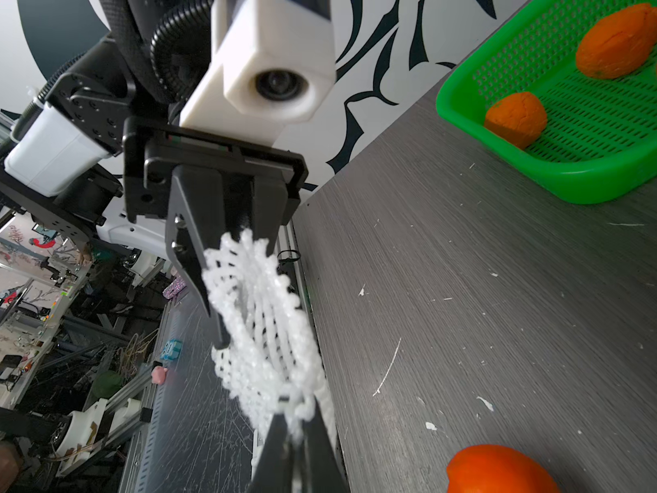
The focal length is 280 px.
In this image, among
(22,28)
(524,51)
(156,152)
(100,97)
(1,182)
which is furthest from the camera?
(22,28)

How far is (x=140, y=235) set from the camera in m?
0.39

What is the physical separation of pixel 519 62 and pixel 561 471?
45.0 cm

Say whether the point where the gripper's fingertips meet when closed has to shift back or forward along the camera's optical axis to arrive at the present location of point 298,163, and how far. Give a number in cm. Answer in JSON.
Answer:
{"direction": "forward", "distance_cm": 8.4}

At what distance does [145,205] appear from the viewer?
150mm

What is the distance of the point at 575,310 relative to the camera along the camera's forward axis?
29.3 cm

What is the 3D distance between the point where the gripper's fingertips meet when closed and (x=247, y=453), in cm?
44.1

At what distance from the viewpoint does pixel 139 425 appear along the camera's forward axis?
25.75 inches

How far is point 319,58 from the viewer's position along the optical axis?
0.299ft

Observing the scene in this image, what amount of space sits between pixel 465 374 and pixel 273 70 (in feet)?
1.10

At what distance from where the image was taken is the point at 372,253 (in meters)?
0.49

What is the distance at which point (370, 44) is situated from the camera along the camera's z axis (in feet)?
1.97

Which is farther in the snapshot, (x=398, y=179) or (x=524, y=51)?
(x=398, y=179)

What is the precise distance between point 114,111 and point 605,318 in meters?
0.45

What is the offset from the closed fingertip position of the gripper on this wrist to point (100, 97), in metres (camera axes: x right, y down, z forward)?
(-0.159, -0.154, 0.093)

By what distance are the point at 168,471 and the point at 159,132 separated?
0.66 meters

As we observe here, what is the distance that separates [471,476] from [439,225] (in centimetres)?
29.1

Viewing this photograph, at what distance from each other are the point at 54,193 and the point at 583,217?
0.63 metres

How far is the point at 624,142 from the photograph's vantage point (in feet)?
1.10

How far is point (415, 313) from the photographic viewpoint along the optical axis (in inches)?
15.18

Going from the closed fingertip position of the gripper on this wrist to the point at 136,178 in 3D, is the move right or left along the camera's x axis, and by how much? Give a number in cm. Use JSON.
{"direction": "left", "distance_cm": 9.1}

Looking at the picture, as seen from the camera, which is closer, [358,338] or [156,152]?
[156,152]

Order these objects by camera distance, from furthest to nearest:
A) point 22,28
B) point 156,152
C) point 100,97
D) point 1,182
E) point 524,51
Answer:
point 22,28 → point 524,51 → point 1,182 → point 100,97 → point 156,152

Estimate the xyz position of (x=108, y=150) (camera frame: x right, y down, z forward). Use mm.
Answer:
(-210, -85, 242)

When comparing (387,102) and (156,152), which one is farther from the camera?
(387,102)

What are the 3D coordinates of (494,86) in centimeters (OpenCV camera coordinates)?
(23.6, -21.5, 42.8)

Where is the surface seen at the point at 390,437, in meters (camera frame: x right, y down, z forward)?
(0.070, 0.208, 0.329)
